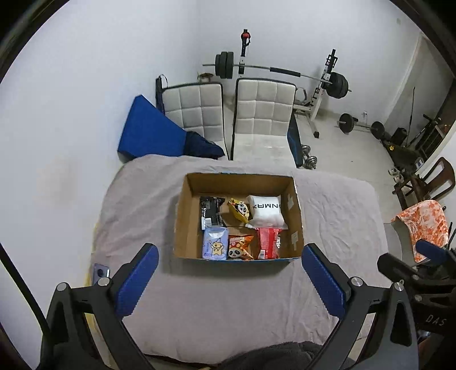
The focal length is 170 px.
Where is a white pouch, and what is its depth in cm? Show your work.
Position in the image: (266, 209)
Edge pixels: (267, 196), (267, 228)
Size in pixels = 228 − 196 = 32 px
Real size ≈ 9.7 cm
Distance = focal length × real size ÷ size in pixels = 170 × 9.7 ÷ 32 = 51.5 cm
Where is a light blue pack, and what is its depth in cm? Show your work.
Position in the image: (215, 246)
Edge pixels: (214, 260), (216, 226)
Size in pixels = √((216 − 214)² + (260 − 226)²) = 34 px
Real size ≈ 9.8 cm
Distance = focal length × real size ÷ size in pixels = 170 × 9.8 ÷ 34 = 49.0 cm
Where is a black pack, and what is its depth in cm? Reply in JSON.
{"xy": [210, 211], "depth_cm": 54.4}
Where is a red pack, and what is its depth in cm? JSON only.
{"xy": [269, 242], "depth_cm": 47.5}
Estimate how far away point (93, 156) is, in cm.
46.6
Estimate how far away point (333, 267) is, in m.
0.08
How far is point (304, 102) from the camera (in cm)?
198.7
